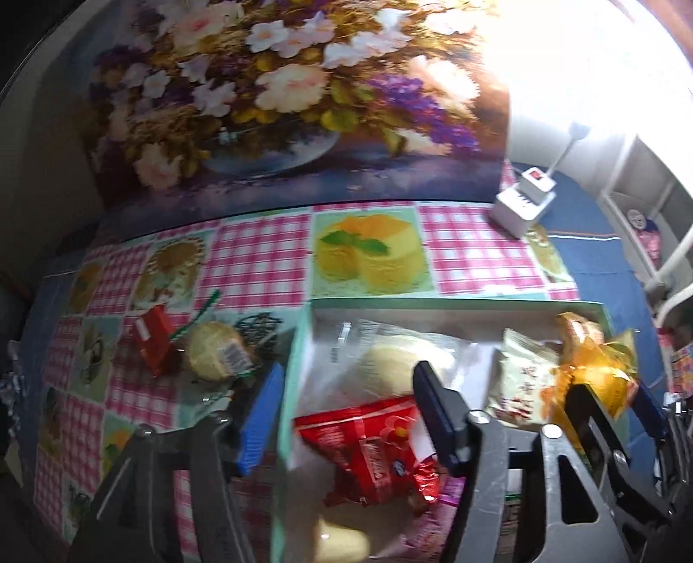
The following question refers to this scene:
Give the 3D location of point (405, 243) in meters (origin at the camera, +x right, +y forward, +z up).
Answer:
(0.063, 0.269, 0.056)

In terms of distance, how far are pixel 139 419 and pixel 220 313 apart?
0.151m

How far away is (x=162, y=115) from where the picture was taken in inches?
8.29

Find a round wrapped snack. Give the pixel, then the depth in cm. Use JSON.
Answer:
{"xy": [217, 355], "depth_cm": 19.6}

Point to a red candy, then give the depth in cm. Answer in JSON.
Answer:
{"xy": [152, 342], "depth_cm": 20.8}

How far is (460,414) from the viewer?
0.261 ft

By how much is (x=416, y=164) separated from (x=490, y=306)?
0.179m

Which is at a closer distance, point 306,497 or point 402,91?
point 306,497

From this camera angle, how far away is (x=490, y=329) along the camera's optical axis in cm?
20.8

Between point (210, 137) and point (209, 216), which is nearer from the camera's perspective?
point (210, 137)

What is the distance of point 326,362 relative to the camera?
0.211 m

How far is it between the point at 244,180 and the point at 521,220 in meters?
0.328

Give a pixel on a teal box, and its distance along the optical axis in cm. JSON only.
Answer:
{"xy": [299, 347], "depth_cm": 19.5}

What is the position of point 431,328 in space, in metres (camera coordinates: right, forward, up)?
(0.072, 0.215, -0.026)

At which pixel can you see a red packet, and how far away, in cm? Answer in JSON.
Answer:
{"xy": [373, 451], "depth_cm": 12.8}

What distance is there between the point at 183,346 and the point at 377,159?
276mm

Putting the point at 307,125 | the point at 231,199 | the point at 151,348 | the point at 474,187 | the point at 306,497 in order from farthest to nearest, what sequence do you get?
1. the point at 231,199
2. the point at 474,187
3. the point at 307,125
4. the point at 151,348
5. the point at 306,497

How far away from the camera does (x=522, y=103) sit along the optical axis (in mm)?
261

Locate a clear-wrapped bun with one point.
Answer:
(403, 360)

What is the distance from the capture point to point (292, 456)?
172 millimetres

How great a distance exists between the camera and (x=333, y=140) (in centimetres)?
25.4

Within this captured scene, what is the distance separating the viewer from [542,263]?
0.792ft
